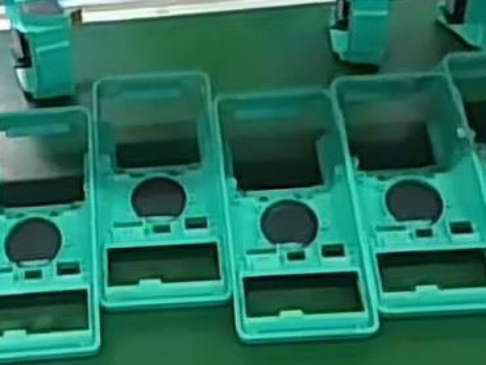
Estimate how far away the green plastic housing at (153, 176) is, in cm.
61.2
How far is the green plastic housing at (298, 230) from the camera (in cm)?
58.5
